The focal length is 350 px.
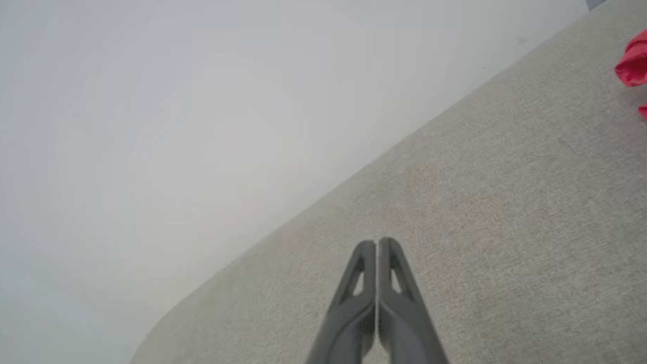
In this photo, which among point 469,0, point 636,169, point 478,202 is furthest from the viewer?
point 469,0

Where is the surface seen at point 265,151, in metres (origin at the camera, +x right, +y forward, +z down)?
(-0.095, 0.594, -0.050)

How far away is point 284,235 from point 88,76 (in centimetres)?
38.1

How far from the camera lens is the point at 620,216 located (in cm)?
16.2

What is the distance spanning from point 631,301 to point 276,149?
1.695 ft

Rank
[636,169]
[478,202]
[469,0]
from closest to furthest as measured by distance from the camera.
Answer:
[636,169], [478,202], [469,0]

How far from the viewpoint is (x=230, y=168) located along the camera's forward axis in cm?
60.6

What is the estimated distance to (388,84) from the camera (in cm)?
54.4

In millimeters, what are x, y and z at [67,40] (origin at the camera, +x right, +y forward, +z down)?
(-361, 530, -201)

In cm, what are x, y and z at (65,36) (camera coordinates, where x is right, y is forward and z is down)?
(-36.2, 52.8, -20.5)

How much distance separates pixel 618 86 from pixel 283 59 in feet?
1.399

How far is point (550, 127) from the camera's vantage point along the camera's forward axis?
0.792 ft

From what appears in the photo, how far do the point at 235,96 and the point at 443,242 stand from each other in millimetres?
424

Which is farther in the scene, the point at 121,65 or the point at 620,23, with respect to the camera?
the point at 121,65

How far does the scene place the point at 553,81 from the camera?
10.93 inches

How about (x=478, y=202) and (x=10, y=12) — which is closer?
(x=478, y=202)

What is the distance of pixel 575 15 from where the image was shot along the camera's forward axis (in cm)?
47.7

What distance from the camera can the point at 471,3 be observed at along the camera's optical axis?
1.609ft

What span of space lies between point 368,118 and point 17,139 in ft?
1.828

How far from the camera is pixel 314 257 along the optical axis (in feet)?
1.196

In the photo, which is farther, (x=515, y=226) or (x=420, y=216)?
(x=420, y=216)

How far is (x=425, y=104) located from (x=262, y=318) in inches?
15.84

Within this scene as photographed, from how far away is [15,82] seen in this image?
55.5 centimetres
